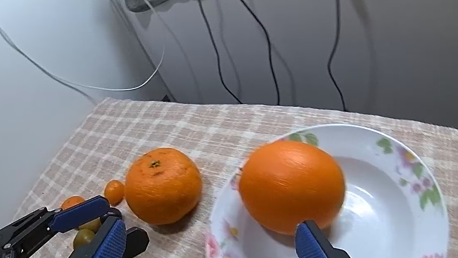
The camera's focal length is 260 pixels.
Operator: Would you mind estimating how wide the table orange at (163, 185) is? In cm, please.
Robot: ~7 centimeters
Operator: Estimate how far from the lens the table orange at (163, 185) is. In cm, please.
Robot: ~21 centimeters
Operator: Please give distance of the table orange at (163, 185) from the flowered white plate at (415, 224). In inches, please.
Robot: ~8 inches
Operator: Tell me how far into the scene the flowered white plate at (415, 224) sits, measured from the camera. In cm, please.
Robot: ~13 centimeters
